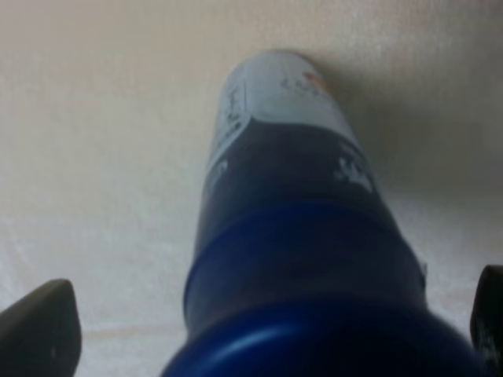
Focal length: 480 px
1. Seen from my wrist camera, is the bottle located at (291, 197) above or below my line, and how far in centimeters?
4.1 up
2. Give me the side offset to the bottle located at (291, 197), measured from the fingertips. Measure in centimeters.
0.3 right
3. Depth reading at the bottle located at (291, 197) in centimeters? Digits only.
8.8
